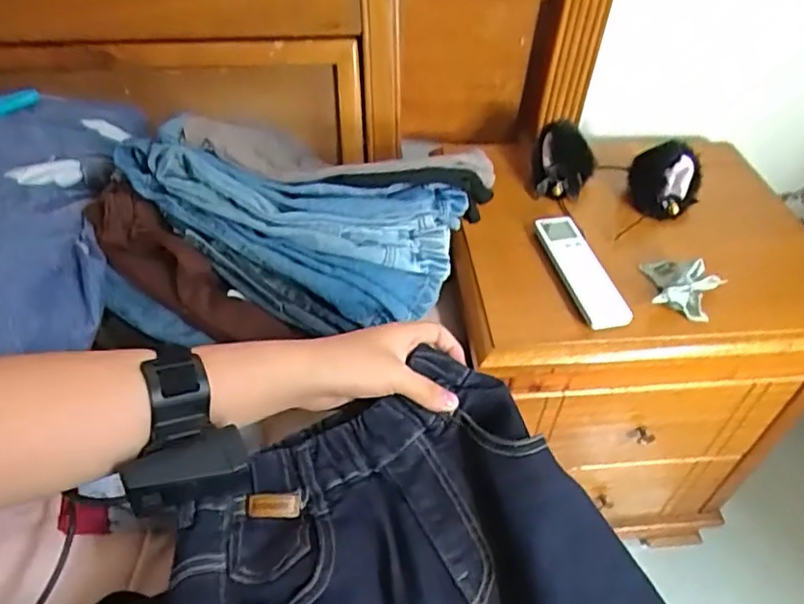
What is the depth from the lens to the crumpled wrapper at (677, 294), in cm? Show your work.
Opposite edges: (650, 281), (726, 281)
Real size parallel to the image plane: about 8.5 cm
Size in pixels = 726 - 650 = 76 px
Focal length: about 640 px
Distance from the camera = focal length * real size / size in pixels = 640 * 8.5 / 76 = 71.6 cm
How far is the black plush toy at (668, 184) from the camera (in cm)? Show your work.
Opposite edges: (666, 140), (666, 219)
Real size parallel to the image plane: about 10.1 cm
Size in pixels = 219 - 140 = 79 px
Distance from the camera = focal length * real size / size in pixels = 640 * 10.1 / 79 = 81.8 cm
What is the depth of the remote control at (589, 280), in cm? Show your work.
Opposite edges: (544, 217), (615, 327)
Real size parallel to the image plane: about 14.9 cm
Size in pixels = sqrt((615 - 544)^2 + (327 - 217)^2) = 131 px
Distance from the camera = focal length * real size / size in pixels = 640 * 14.9 / 131 = 72.8 cm
